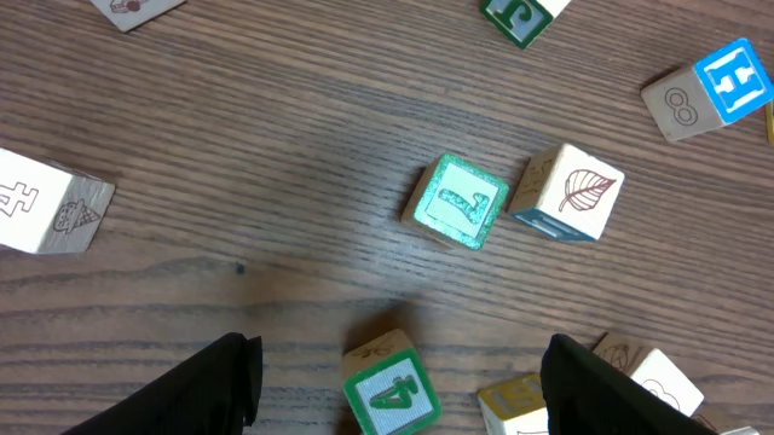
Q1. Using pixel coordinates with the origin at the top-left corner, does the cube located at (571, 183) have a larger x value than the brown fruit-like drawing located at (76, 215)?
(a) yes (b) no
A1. a

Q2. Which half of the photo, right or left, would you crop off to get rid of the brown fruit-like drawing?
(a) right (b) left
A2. b

